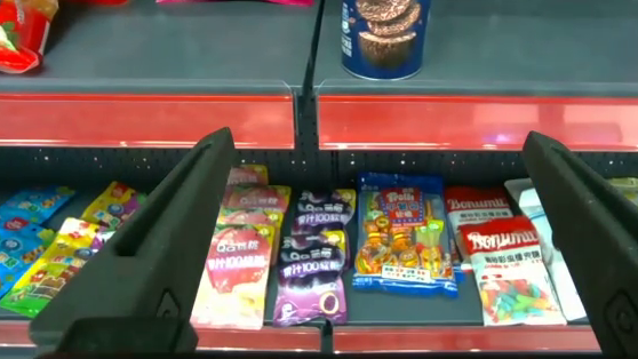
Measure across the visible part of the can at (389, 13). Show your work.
True span ≈ 5.9 cm
Opposite edges: (342, 12), (428, 14)
Span in pixels = √((428 - 342)² + (14 - 12)²) = 86 px
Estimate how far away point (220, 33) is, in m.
0.341
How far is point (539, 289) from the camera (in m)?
0.578
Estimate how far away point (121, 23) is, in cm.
36.1
